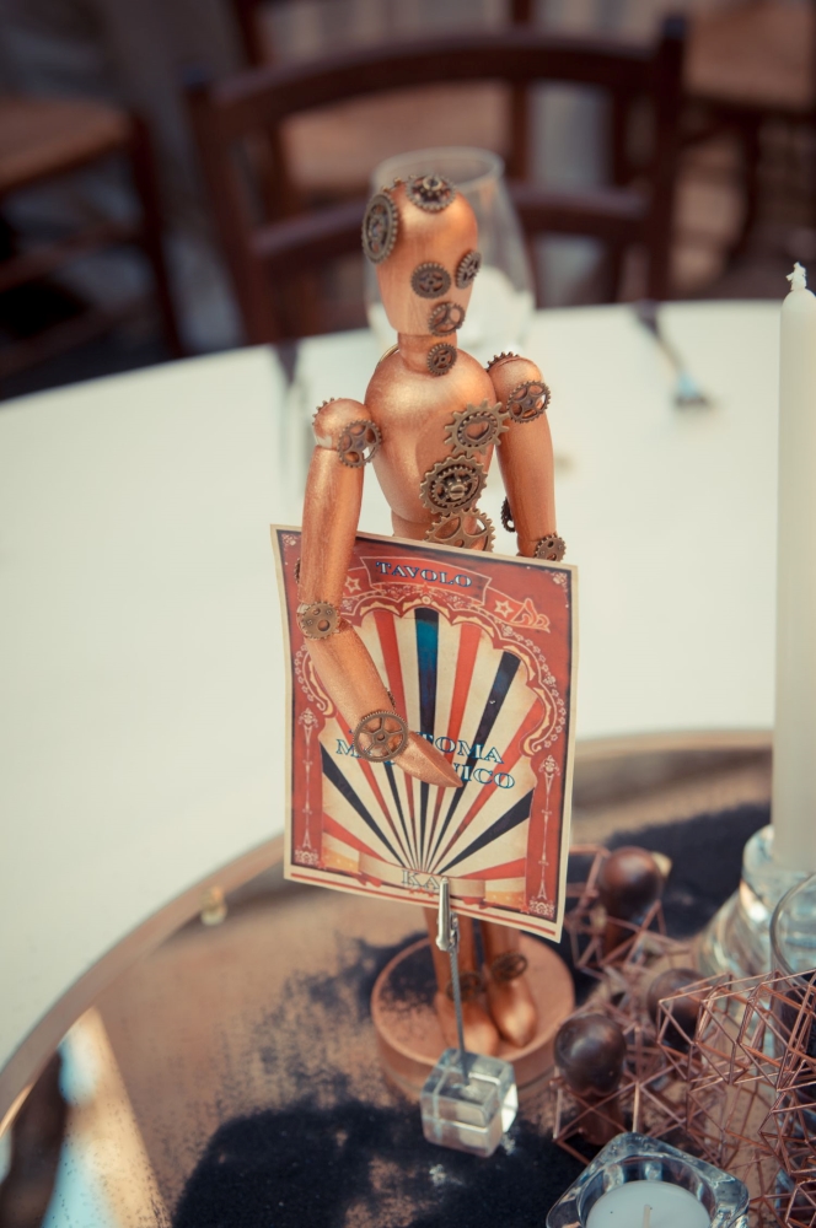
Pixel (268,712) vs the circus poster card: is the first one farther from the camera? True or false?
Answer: true
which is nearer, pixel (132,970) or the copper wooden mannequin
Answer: copper wooden mannequin
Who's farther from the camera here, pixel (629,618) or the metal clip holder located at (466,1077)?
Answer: pixel (629,618)
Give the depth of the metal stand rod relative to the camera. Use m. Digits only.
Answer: 0.664
